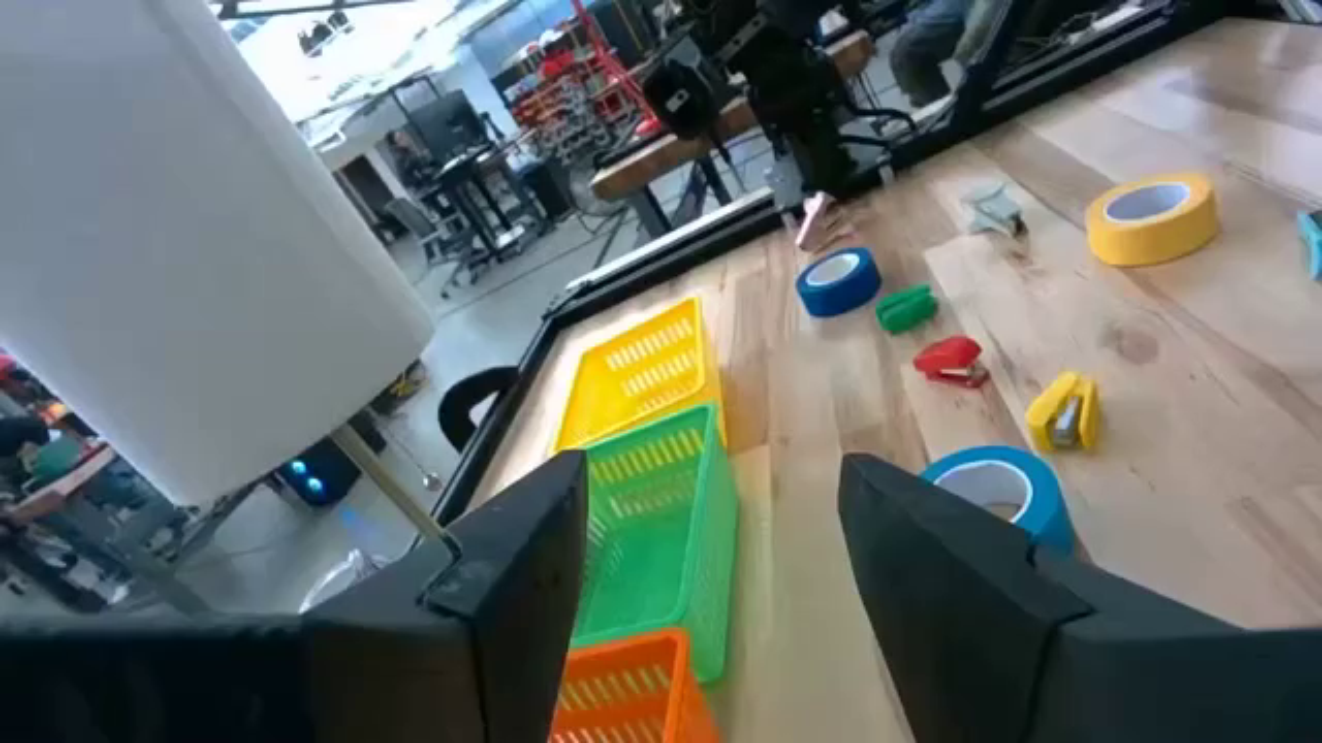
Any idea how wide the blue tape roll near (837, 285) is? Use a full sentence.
The width of the blue tape roll near (837, 285) is 0.060 meters.

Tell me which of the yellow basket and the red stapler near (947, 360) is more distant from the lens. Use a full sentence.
Between the yellow basket and the red stapler near (947, 360), the greater distance from the camera belongs to the yellow basket.

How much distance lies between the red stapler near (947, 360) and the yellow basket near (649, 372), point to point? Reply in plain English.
Straight-line distance, the red stapler near (947, 360) to the yellow basket near (649, 372): 0.246 meters.

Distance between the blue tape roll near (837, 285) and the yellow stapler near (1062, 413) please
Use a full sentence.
The distance from the blue tape roll near (837, 285) to the yellow stapler near (1062, 413) is 0.221 meters.

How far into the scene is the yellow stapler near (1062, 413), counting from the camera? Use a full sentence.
From the lens, the yellow stapler near (1062, 413) is about 0.303 meters away.

